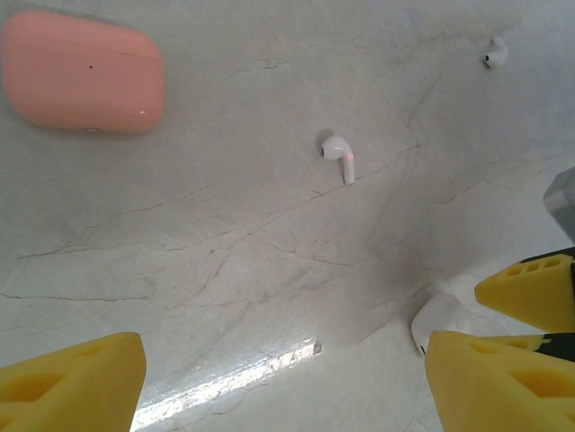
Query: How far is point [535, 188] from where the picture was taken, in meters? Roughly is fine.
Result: around 0.34 meters
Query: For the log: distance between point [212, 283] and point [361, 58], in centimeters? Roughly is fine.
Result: around 18 centimeters
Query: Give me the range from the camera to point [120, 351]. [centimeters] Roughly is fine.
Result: around 8 centimeters
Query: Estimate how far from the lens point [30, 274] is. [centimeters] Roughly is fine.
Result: around 15 centimeters
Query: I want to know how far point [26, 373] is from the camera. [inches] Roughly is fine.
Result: around 3 inches
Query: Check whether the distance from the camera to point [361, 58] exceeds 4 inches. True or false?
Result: true
